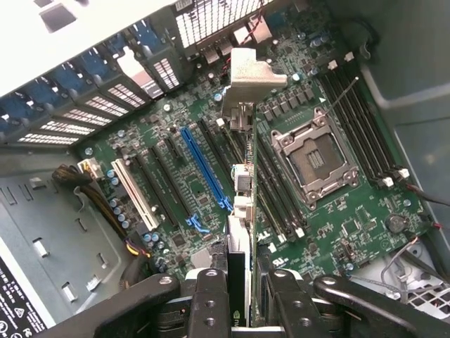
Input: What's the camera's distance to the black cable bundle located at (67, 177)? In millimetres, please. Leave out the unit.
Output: 243
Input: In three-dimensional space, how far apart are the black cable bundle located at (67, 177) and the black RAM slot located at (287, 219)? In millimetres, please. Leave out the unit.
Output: 228
